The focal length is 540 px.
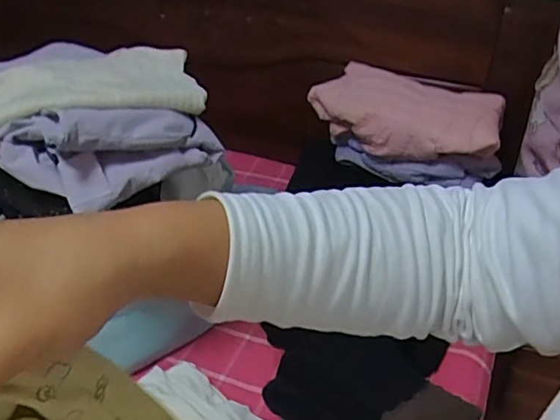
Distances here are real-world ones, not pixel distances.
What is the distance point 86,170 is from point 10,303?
49.5 cm

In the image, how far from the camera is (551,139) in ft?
3.202

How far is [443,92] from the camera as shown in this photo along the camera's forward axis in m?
1.214

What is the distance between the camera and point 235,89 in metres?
1.658

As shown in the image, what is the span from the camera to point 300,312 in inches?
11.64

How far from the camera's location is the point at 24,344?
21.1 centimetres

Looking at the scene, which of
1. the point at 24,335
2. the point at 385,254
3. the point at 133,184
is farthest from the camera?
the point at 133,184

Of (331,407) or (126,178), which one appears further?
(331,407)

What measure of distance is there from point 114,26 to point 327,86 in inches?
28.11

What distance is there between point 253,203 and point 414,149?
92.3 cm

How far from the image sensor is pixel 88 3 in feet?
4.980

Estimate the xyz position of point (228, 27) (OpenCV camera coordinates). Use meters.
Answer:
(-0.138, -0.497, 1.476)

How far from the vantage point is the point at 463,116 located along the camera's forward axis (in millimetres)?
1165

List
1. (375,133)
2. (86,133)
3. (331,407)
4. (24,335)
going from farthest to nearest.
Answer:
(375,133), (331,407), (86,133), (24,335)

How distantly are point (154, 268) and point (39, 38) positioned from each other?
65.50 inches

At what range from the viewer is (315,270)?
11.03 inches

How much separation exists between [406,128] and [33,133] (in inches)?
28.51

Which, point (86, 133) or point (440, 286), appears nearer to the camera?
point (440, 286)

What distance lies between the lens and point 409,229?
0.307 metres

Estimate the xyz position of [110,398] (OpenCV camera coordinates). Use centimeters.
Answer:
(-8.8, 9.9, 28.8)

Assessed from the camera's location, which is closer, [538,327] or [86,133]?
[538,327]

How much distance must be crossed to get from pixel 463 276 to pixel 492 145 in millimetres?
888

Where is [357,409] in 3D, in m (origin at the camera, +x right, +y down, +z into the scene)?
(0.113, 0.291, 0.782)
